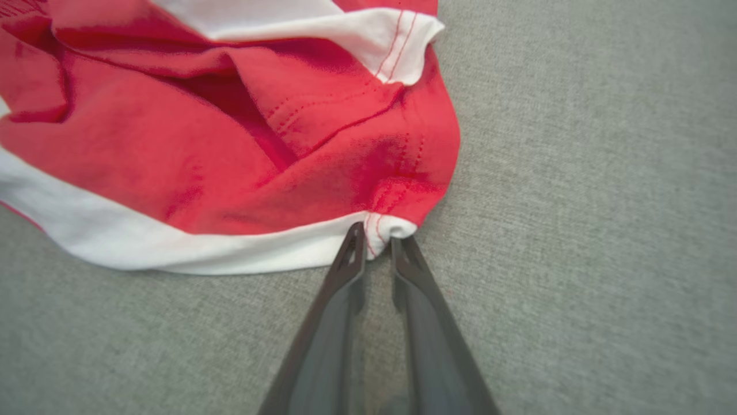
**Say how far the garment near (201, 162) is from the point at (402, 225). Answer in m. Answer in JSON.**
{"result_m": 0.075}

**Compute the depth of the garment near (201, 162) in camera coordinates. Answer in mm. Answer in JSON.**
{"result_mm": 102}

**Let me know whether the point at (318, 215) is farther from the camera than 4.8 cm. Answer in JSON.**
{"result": true}

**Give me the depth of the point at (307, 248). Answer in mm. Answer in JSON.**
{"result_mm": 96}

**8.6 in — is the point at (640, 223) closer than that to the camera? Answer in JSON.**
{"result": true}

